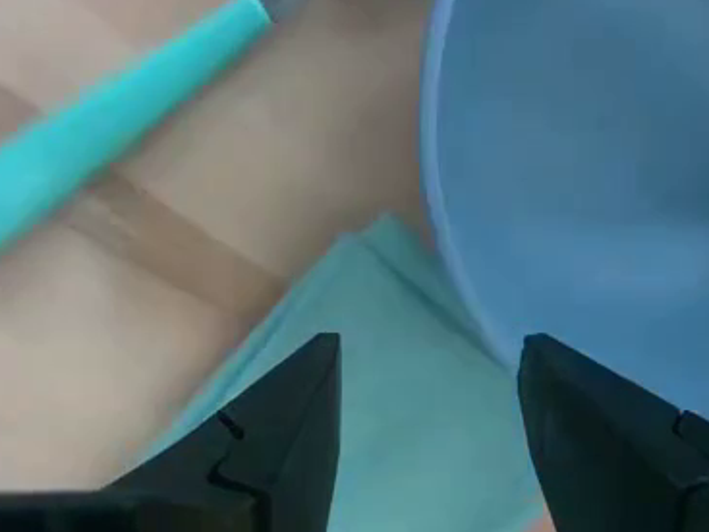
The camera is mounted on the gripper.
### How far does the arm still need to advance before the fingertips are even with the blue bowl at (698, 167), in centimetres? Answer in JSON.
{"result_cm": 11.3}

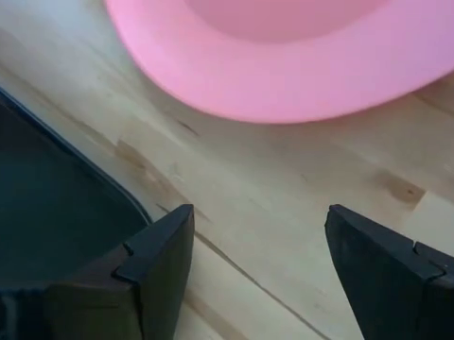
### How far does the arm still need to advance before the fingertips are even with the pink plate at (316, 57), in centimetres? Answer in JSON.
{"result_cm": 5.6}

